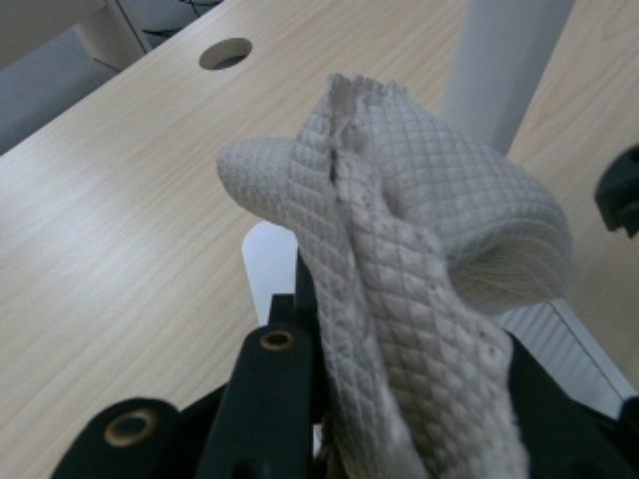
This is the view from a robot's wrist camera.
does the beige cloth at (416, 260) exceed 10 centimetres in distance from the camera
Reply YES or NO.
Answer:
NO
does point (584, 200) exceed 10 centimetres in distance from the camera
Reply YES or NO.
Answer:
YES
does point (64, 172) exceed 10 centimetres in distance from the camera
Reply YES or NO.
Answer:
YES
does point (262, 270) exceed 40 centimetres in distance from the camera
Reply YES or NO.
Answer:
NO
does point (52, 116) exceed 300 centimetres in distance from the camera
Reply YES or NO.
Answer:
NO
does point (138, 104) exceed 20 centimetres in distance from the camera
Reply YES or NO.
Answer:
YES
